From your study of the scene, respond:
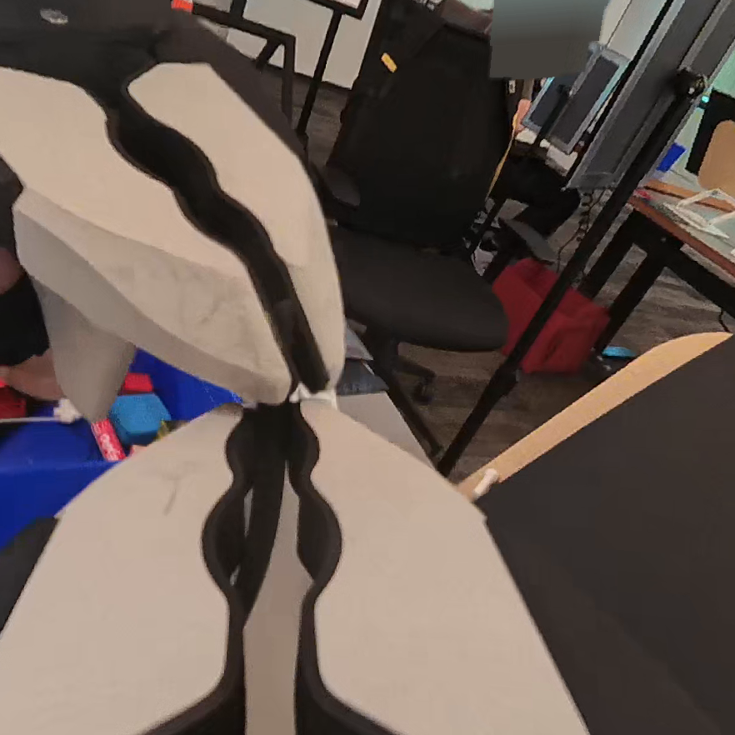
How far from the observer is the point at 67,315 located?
13.5 centimetres

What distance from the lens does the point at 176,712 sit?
0.062 metres

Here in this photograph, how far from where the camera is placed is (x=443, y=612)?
0.079m

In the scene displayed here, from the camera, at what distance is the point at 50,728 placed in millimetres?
58

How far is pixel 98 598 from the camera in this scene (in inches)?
2.93

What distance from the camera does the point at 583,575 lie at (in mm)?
379

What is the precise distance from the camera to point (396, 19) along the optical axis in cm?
177.9
